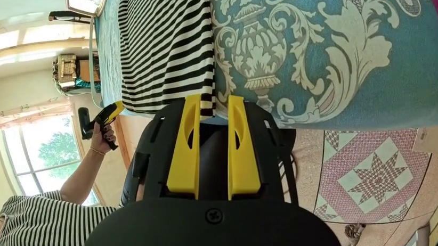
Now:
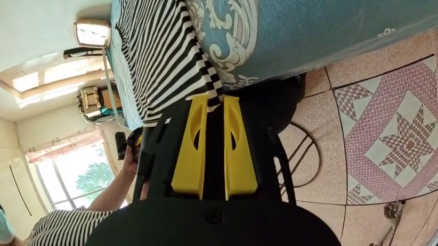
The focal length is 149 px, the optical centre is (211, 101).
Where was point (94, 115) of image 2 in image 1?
[67, 85]
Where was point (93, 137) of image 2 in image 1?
[63, 109]
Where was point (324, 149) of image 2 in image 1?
[302, 169]
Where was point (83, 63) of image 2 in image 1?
[67, 28]
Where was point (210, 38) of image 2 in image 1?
[287, 91]
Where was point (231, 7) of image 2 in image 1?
[329, 75]
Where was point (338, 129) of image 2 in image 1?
[319, 154]
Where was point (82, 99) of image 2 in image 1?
[59, 66]
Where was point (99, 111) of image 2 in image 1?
[74, 82]
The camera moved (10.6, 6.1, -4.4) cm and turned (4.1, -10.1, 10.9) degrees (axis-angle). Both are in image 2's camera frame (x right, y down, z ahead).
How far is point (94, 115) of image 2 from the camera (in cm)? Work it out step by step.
Same point in image 1: (67, 85)
Lens distortion: too large to triangulate
Estimated depth: about 244.9 cm
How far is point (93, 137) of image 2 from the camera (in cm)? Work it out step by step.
Same point in image 1: (63, 109)
Lens distortion: too large to triangulate
Estimated depth: about 289.4 cm
